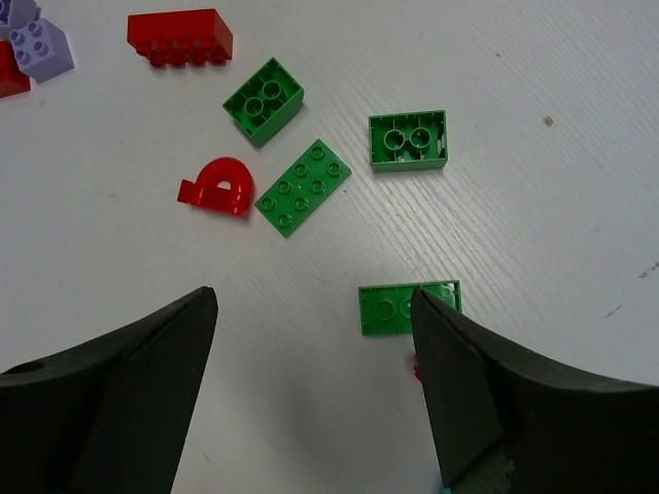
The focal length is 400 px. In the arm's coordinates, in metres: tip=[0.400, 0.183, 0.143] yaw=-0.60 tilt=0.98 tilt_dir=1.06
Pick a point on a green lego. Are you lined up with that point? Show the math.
Green lego: at (396, 307)
Where the gripper would land, going straight down: (345, 293)
Gap right in the image ≈ 0.034 m
Gap up in the image ≈ -0.008 m
Image right, in the arm's axes = (cos(yaw), sin(yaw)) = (cos(-0.60), sin(-0.60)) = (0.825, -0.565)
Image up, in the arm's axes = (-sin(yaw), cos(yaw)) = (0.565, 0.825)
Move = gap right × image right + gap up × image up = 0.034 × (0.825, -0.565) + (-0.008) × (0.565, 0.825) = (0.024, -0.026) m
Goal = tip + move = (0.400, 0.183) + (0.024, -0.026) = (0.424, 0.157) m
Distance to move = √(0.024² + (-0.026)²) = 0.035 m
Lined up (within 0.02 m)? 0.035 ≥ 0.02, so no
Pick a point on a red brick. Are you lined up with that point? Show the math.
Red brick: at (180, 38)
Where the gripper would land, going straight down: (345, 293)
Gap right in the image ≈ -0.109 m
Gap up in the image ≈ 0.169 m
Image right, in the arm's axes = (cos(yaw), sin(yaw)) = (cos(-0.60), sin(-0.60)) = (0.825, -0.565)
Image up, in the arm's axes = (-sin(yaw), cos(yaw)) = (0.565, 0.825)
Move = gap right × image right + gap up × image up = -0.109 × (0.825, -0.565) + 0.169 × (0.565, 0.825) = (0.006, 0.201) m
Goal = tip + move = (0.400, 0.183) + (0.006, 0.201) = (0.406, 0.384) m
Distance to move = √(0.006² + 0.201²) = 0.201 m
Lined up (within 0.02 m)? 0.201 ≥ 0.02, so no
